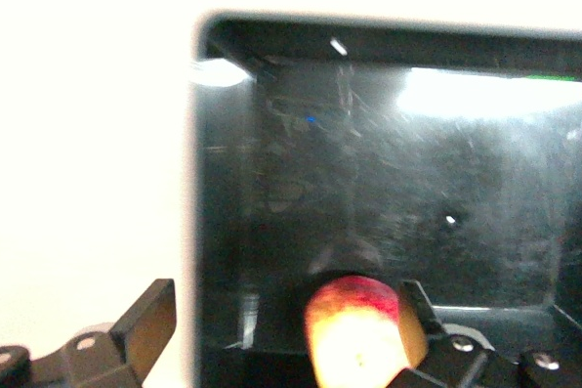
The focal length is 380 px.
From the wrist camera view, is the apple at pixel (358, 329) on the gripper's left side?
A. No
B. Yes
A.
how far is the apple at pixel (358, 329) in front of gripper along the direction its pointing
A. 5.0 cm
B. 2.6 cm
A.
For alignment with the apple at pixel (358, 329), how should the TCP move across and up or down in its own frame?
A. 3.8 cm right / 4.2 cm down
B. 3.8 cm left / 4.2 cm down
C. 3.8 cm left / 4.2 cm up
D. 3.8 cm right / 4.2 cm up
A.
